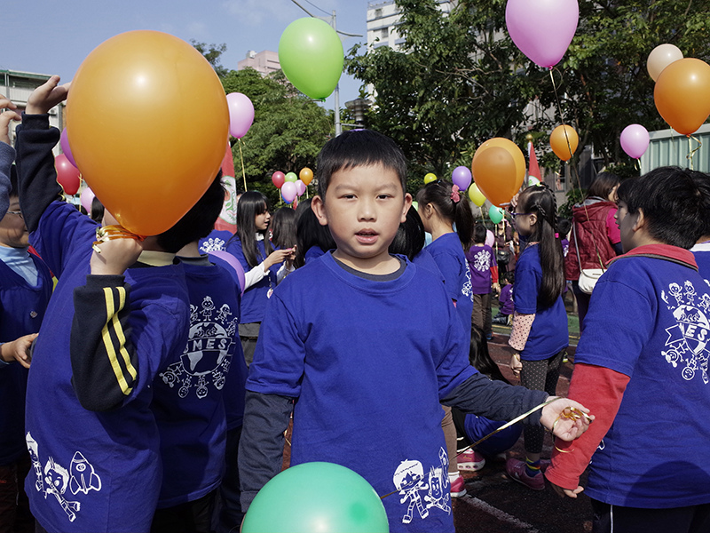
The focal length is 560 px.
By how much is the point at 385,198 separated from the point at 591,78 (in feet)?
47.7

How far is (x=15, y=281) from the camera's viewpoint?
2.63 meters

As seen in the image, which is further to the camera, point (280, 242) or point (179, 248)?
point (280, 242)

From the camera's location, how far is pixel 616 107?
13844 millimetres

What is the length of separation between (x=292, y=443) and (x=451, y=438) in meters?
2.28

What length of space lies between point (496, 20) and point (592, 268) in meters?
11.2

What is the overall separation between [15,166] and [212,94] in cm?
123

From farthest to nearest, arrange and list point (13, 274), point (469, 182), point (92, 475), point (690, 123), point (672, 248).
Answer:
point (469, 182), point (690, 123), point (13, 274), point (672, 248), point (92, 475)

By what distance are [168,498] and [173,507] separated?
3.1 inches

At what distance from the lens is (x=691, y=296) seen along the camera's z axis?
6.78 ft

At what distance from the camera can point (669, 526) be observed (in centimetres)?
200

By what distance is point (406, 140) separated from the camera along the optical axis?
19.4 meters

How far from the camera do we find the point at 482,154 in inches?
232

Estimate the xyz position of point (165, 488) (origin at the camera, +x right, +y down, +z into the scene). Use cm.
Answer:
(-68, 80, 204)

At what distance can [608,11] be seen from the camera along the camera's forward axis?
13.9 metres

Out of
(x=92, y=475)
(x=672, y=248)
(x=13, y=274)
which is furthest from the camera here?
(x=13, y=274)

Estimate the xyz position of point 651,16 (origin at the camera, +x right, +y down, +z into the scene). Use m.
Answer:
(6.93, -5.83, 13.19)

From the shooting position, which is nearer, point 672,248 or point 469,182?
point 672,248

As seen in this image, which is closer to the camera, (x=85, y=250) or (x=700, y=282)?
(x=85, y=250)

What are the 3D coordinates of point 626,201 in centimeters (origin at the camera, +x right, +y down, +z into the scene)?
(111, -27, 232)

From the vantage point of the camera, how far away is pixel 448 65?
1631 centimetres

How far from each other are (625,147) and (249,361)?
619 centimetres

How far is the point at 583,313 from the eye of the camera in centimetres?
583
